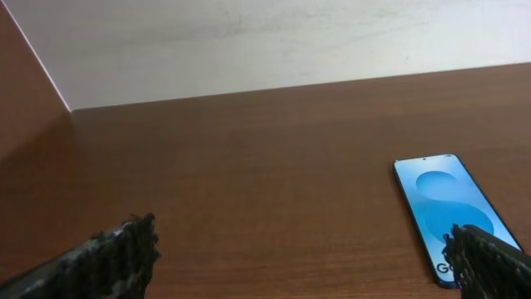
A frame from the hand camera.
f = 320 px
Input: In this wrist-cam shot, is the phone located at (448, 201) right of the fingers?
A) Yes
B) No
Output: A) Yes
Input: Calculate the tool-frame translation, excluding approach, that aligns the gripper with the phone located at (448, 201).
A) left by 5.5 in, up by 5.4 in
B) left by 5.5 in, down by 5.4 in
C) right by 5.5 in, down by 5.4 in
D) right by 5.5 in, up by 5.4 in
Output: C) right by 5.5 in, down by 5.4 in
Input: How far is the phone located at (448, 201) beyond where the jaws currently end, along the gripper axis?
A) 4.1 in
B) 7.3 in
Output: B) 7.3 in
